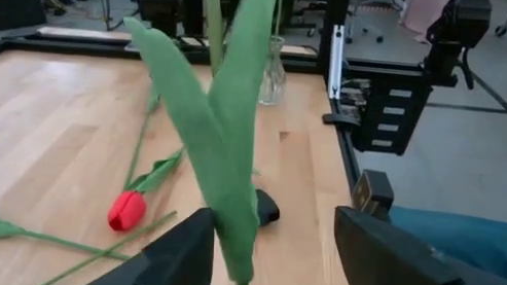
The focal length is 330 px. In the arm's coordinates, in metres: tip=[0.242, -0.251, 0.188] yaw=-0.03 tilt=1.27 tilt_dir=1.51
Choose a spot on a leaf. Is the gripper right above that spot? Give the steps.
Leaf: at (238, 248)
Spot straight below the gripper: below the picture
Error right in the picture ≈ -0.010 m
Error up in the picture ≈ 0.000 m
Picture right, in the arm's axes = (cos(yaw), sin(yaw)) = (cos(-0.03), sin(-0.03)) = (1.000, -0.030)
Picture up, in the arm's axes = (-sin(yaw), cos(yaw)) = (0.030, 1.000)
Move = error right × picture right + error up × picture up = -0.010 × (1.000, -0.030) + 0.000 × (0.030, 1.000) = (-0.010, 0.000) m
Target = tip + move = (0.242, -0.251) + (-0.010, 0.000) = (0.232, -0.251) m
Length of the move = √((-0.010)² + 0.000²) = 0.010 m
Lined up (within 0.02 m)? 0.010 < 0.02, so yes
